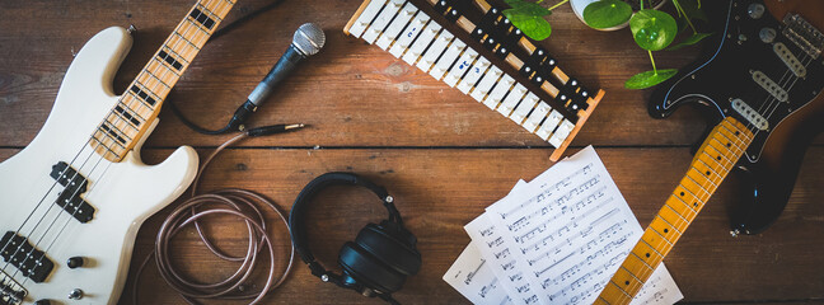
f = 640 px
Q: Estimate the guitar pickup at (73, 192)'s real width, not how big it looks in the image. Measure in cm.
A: 5.6 cm or so.
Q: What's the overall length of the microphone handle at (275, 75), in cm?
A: I make the microphone handle at (275, 75) about 10.6 cm.
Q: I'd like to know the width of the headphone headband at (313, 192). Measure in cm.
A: Roughly 14.2 cm.
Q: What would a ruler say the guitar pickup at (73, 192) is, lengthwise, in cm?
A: I'd guess 9.5 cm.
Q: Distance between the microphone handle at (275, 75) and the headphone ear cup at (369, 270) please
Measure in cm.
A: ~33.5 cm
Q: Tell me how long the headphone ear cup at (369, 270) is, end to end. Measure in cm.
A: 9.5 cm end to end.
